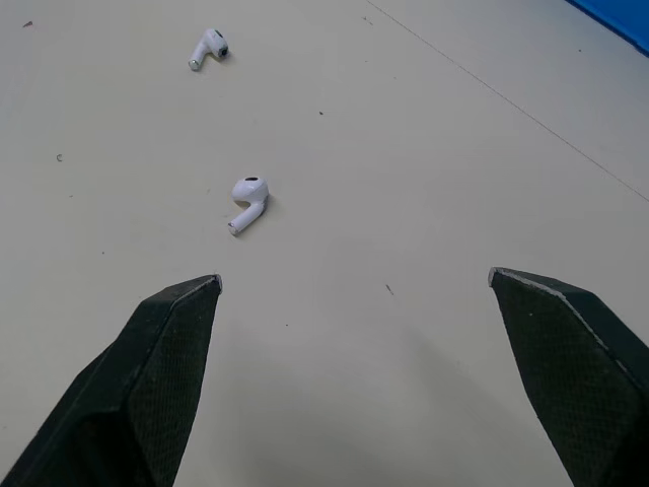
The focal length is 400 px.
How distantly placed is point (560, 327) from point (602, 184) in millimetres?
235

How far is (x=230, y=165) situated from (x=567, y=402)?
0.569ft

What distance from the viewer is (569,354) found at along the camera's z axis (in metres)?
0.071

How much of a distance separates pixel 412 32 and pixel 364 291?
0.236m

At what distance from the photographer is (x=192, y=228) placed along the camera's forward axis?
0.179 metres

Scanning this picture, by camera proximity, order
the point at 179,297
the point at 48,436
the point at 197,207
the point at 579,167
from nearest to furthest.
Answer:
the point at 48,436
the point at 179,297
the point at 197,207
the point at 579,167

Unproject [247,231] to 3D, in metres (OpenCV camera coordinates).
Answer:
(-0.036, -0.006, 0.183)

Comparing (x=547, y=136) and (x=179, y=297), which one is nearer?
(x=179, y=297)

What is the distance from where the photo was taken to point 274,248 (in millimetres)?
181

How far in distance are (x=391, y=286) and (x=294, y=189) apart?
69 millimetres

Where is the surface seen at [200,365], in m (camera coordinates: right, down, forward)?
(-0.028, 0.026, 0.087)

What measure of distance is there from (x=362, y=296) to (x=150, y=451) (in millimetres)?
118

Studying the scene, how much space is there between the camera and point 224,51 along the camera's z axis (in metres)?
0.243

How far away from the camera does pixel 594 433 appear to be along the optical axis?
0.211ft

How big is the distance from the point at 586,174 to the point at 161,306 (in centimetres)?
28.0

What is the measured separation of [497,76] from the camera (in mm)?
298

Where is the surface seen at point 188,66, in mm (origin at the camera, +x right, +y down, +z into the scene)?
(-83, -107, 236)

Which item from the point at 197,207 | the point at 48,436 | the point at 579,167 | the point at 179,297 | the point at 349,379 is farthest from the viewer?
the point at 579,167

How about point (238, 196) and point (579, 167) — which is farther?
point (579, 167)

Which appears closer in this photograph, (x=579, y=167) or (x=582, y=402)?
(x=582, y=402)

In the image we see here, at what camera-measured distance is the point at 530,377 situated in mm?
84

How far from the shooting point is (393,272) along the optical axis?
0.182 metres

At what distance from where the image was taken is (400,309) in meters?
0.166
